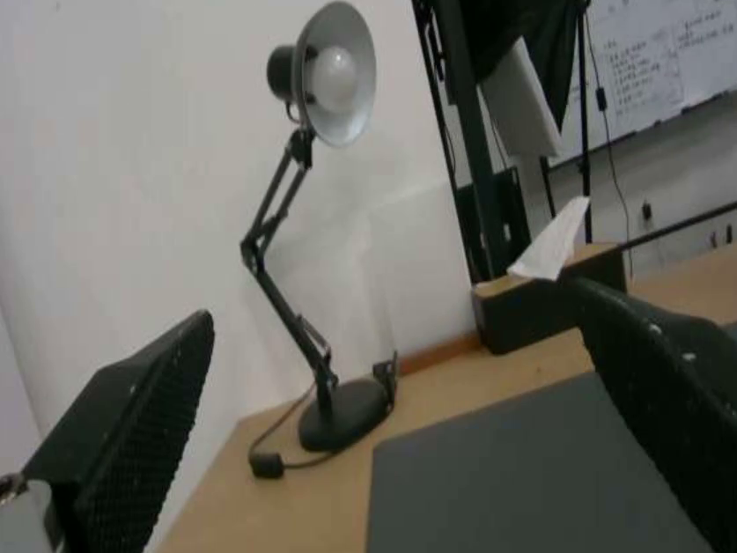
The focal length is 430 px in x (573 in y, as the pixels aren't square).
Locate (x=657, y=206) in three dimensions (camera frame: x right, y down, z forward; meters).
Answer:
(1.627, -0.296, 2.456)

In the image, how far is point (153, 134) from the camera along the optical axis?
31.57 inches

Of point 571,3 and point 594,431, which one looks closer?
point 594,431

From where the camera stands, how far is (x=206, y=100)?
2.598 ft

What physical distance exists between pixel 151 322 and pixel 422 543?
2.270 feet

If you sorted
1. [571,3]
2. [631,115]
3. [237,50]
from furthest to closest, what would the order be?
[631,115]
[571,3]
[237,50]

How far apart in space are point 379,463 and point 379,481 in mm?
31

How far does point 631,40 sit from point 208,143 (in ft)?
7.47

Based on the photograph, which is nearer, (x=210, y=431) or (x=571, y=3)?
(x=210, y=431)

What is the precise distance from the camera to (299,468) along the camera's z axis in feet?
2.00

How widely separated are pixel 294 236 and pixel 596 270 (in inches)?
21.05

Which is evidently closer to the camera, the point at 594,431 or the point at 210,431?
the point at 594,431

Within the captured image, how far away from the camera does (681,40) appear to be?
7.139 feet

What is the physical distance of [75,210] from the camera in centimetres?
82.5

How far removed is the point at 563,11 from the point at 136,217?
128.2 cm

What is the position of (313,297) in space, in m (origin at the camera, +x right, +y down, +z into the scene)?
(-0.110, 0.032, 0.851)

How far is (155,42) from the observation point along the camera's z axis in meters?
0.78

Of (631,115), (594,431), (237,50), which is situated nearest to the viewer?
(594,431)

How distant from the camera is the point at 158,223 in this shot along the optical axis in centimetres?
83.1

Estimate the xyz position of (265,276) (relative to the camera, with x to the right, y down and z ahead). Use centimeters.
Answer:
(-17.5, 0.1, 72.7)

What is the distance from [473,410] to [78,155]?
80.3 centimetres

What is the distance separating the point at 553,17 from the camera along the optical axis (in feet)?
4.37

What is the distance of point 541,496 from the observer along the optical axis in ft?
1.34
